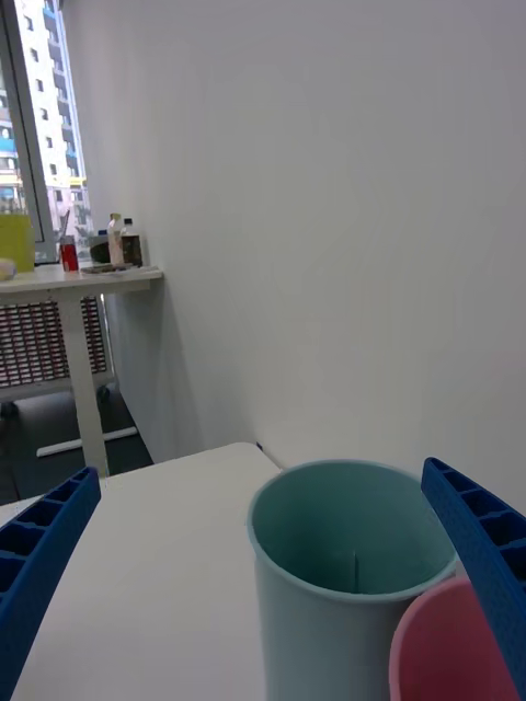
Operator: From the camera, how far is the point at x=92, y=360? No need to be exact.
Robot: about 309 centimetres
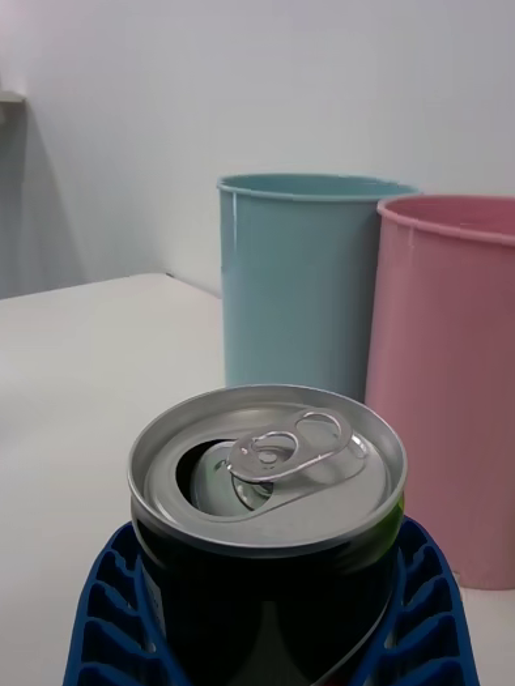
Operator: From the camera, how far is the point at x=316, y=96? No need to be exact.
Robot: about 59 centimetres
